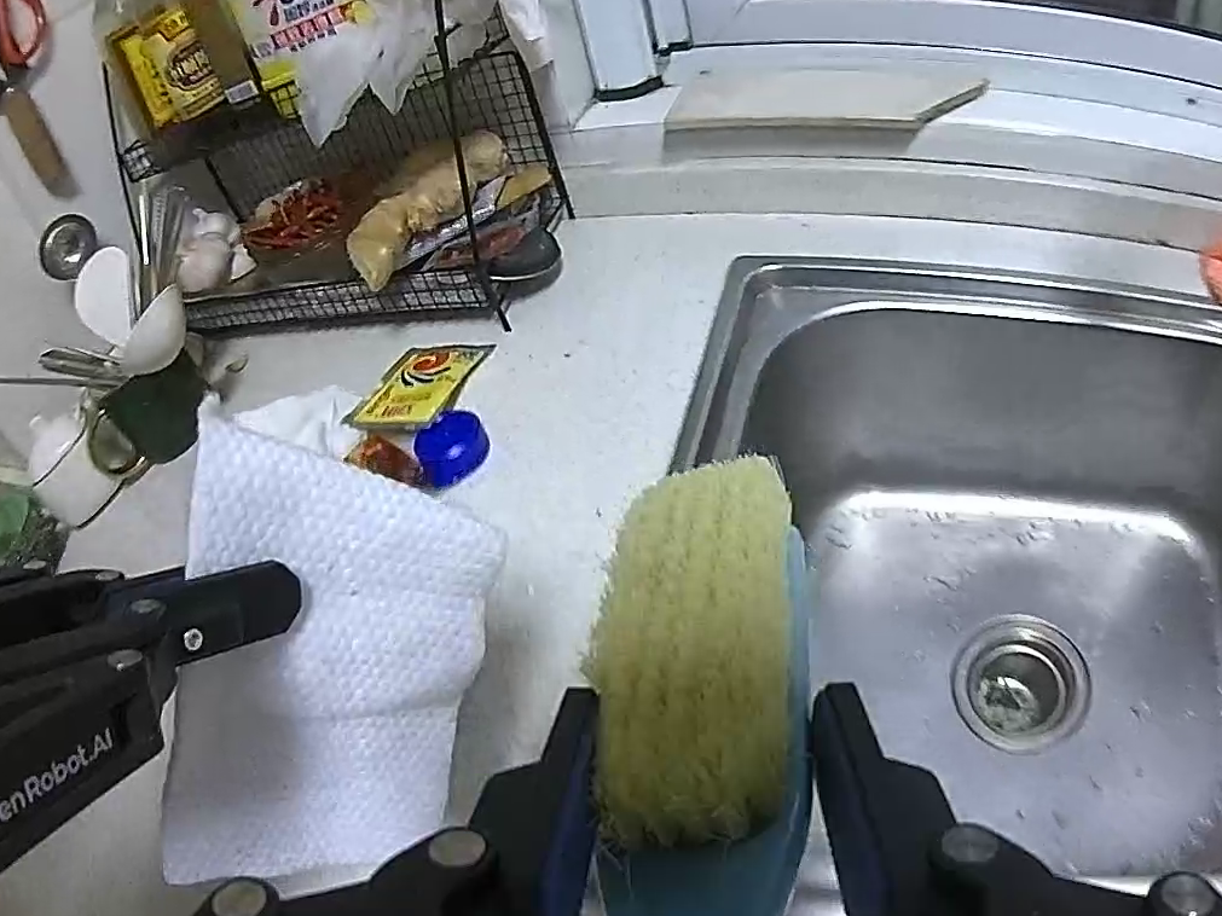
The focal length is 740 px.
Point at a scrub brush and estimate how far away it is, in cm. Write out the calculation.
Pixel: (701, 778)
Opposite edges: (596, 750), (805, 745)
Span in the image = sqrt((805 - 596)**2 + (750 - 745)**2) = 209 px
Real span ~ 2.9 cm
Distance = focal length * real span / span in the image = 740 * 2.9 / 209 = 10.3 cm
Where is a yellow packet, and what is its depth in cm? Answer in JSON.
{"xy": [426, 381], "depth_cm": 43.8}
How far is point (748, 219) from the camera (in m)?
0.52
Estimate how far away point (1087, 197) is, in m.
0.44
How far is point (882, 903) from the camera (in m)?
0.07
